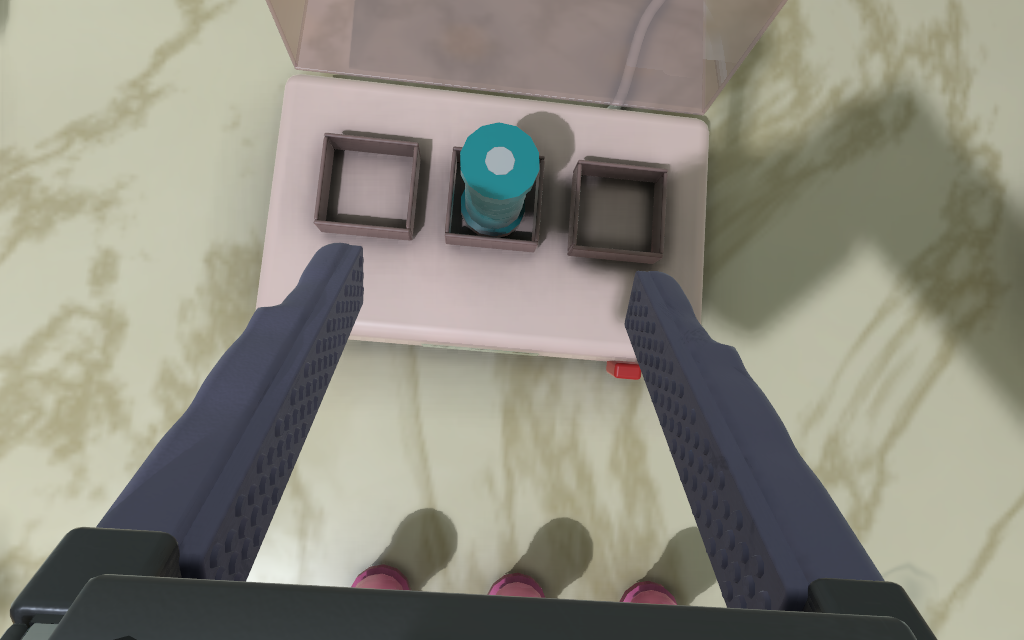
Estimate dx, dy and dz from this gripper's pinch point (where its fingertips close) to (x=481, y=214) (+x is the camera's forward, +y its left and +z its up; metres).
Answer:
(0.113, 0.010, 0.038)

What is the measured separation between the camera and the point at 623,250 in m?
0.296

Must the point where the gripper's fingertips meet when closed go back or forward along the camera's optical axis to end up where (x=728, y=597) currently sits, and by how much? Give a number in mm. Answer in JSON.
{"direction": "back", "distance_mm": 74}

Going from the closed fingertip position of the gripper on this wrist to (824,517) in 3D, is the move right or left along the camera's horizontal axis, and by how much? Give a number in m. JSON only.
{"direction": "right", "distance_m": 0.049}

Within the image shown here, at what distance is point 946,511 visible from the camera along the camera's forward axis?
35.0 centimetres

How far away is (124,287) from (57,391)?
0.062 metres

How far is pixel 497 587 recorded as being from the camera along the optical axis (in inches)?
12.67

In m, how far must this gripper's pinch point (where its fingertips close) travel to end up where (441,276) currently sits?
0.140

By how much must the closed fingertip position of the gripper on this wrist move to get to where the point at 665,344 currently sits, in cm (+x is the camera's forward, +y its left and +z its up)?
(-3.2, -3.7, -1.4)

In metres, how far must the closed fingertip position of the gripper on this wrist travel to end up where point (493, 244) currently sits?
0.133

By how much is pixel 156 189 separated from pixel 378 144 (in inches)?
5.35

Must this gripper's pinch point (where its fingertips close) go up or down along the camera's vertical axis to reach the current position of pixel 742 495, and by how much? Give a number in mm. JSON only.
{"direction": "down", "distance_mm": 35}

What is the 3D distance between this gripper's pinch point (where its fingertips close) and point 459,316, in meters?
0.136

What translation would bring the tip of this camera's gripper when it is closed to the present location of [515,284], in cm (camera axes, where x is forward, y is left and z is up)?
(13.8, -0.5, 0.8)

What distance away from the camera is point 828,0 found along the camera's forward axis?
0.382 m

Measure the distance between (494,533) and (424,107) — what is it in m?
0.222

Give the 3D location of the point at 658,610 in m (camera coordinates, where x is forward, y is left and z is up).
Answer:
(0.062, -0.014, -0.029)

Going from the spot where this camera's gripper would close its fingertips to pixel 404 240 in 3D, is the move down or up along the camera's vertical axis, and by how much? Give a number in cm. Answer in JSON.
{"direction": "up", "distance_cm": 3.0}

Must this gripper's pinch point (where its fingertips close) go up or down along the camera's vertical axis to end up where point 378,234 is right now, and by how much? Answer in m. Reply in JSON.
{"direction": "up", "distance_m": 0.031}

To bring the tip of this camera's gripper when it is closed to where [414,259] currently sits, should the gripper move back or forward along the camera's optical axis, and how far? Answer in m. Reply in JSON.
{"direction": "forward", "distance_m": 0.136}
